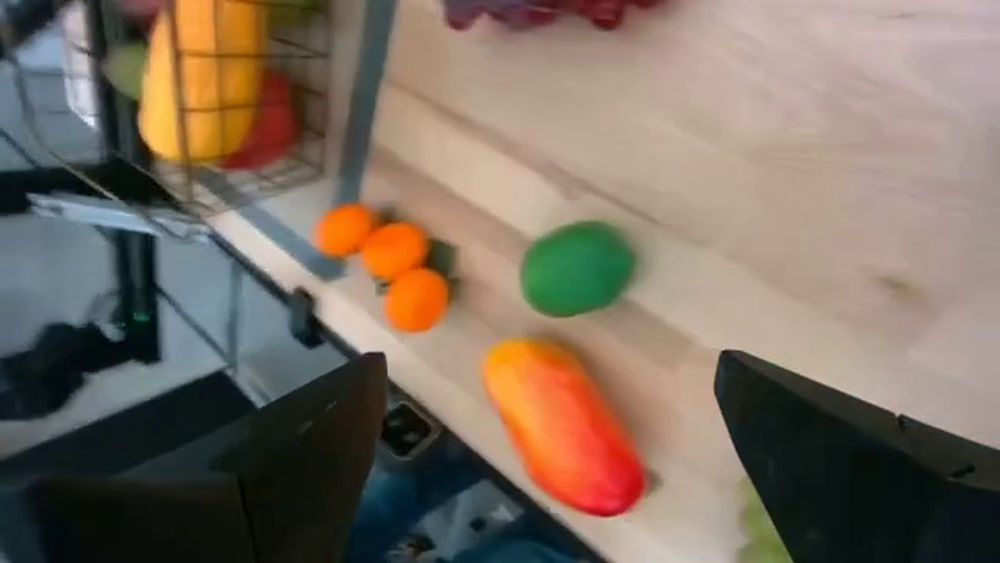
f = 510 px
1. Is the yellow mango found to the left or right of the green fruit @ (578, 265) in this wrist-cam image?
left
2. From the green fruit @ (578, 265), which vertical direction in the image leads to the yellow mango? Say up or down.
up
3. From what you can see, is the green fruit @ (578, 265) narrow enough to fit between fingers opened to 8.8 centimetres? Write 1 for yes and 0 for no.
1
